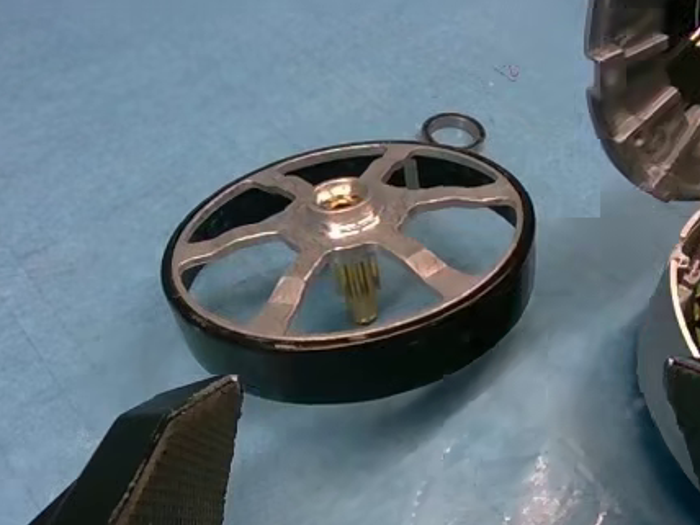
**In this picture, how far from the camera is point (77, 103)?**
approximately 22.5 centimetres

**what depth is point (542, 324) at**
approximately 15.8 centimetres

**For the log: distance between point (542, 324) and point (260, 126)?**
approximately 11.3 centimetres

